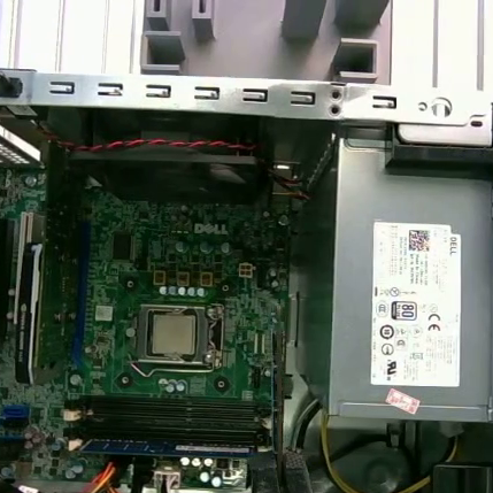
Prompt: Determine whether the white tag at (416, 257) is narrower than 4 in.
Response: Yes

